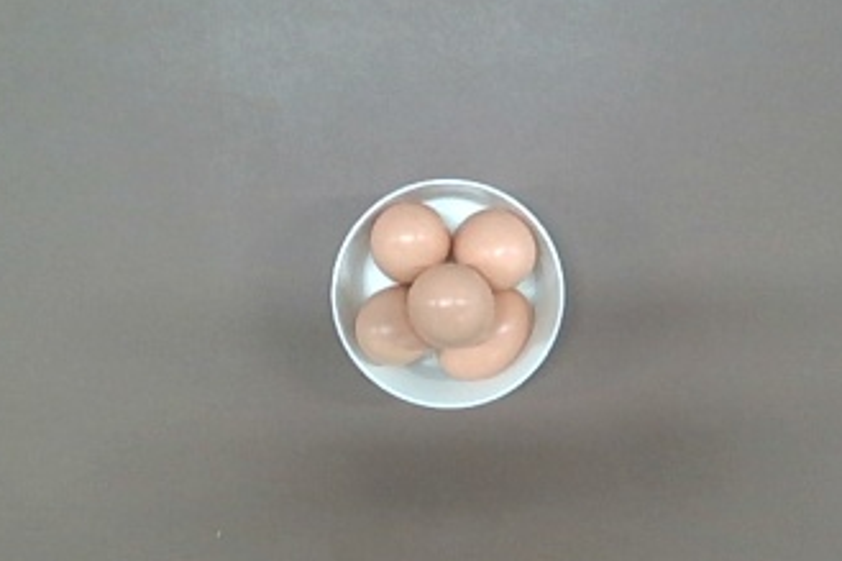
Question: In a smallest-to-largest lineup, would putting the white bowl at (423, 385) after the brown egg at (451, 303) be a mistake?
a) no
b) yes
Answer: a)

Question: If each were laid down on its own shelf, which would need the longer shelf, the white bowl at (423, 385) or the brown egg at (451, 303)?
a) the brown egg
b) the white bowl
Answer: b)

